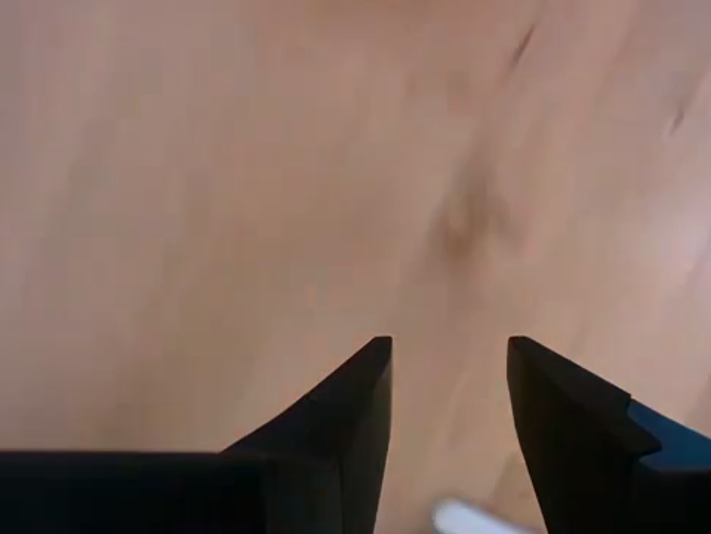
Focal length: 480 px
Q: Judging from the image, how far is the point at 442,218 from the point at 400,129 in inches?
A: Roughly 1.8 in in a straight line.
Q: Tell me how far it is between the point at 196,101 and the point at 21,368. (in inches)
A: My estimate is 5.2 in.
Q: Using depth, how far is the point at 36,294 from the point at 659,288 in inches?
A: Roughly 11.8 in.
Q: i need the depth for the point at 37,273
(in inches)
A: Around 8.1 in.
